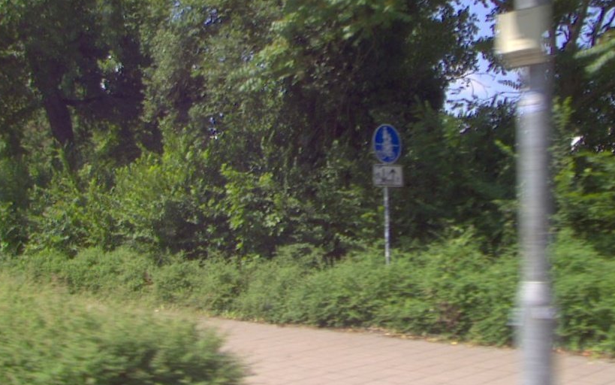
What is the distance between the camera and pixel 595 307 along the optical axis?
8896 millimetres

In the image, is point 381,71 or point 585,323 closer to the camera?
point 585,323

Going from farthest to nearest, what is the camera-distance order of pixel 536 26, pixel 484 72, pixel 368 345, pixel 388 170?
pixel 484 72 > pixel 388 170 > pixel 368 345 > pixel 536 26

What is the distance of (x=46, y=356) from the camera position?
564 centimetres

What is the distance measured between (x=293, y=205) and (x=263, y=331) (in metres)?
3.86

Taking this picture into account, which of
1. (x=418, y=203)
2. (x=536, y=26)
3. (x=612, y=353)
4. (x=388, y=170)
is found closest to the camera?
(x=536, y=26)

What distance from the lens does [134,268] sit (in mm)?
15818

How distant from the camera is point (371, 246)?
13.0m

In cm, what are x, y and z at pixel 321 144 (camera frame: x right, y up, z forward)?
(28, 99, 1619)

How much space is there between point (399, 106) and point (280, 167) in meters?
3.51

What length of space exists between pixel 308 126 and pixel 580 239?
8014 millimetres

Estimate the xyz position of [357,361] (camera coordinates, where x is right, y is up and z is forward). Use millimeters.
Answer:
(578, -1887, 8569)

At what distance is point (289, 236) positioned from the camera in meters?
15.2

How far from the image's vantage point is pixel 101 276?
642 inches

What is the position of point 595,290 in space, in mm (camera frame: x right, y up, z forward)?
(3393, -1123, 9013)

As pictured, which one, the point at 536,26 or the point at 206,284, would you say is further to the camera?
the point at 206,284

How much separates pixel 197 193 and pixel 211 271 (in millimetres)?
1673

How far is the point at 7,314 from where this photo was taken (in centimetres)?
612

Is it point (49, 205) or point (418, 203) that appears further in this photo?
point (49, 205)

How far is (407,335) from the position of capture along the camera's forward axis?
10.6 meters

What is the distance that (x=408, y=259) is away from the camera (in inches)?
444

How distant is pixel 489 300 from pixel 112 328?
19.1 ft

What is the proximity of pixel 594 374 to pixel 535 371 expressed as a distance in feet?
1.86
